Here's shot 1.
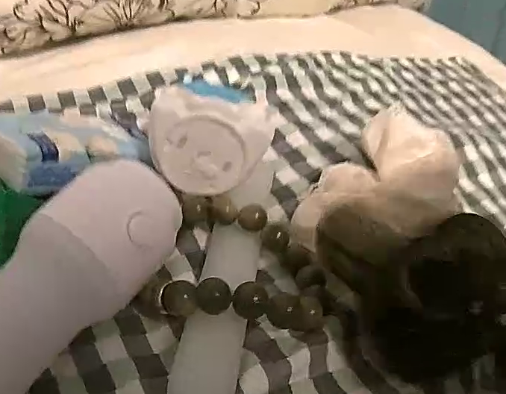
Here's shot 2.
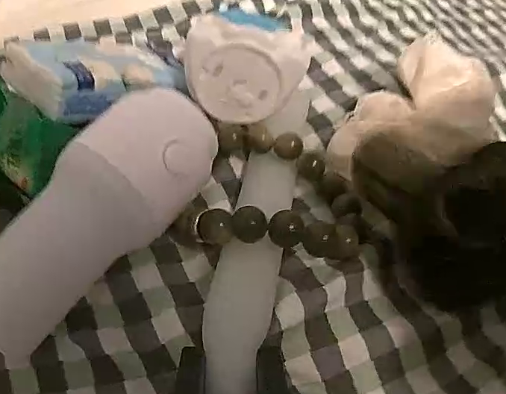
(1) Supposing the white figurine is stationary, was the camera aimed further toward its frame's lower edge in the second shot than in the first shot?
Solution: yes
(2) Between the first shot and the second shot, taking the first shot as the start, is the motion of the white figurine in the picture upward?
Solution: yes
